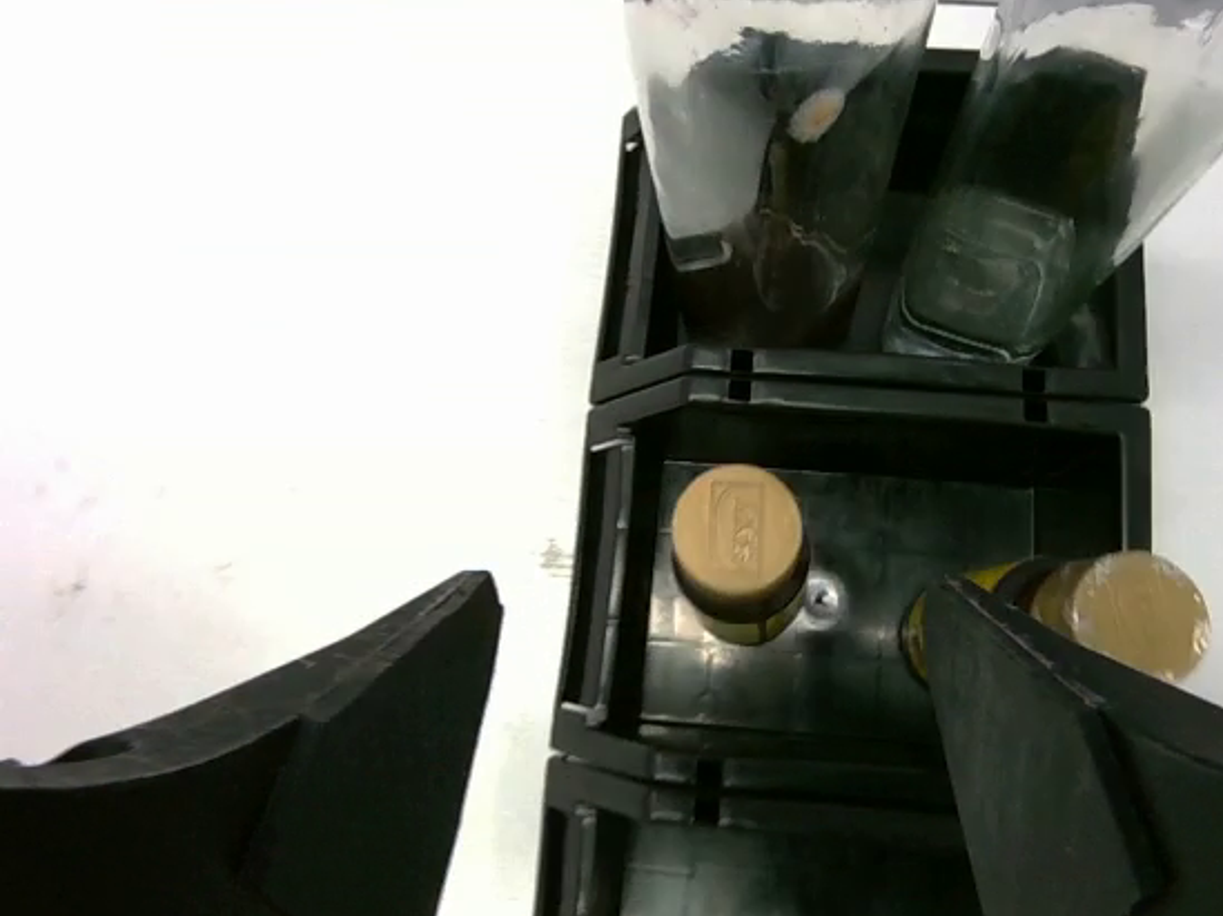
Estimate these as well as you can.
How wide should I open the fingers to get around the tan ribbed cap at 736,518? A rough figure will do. ~1 inch
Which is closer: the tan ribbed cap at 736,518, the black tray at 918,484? The tan ribbed cap
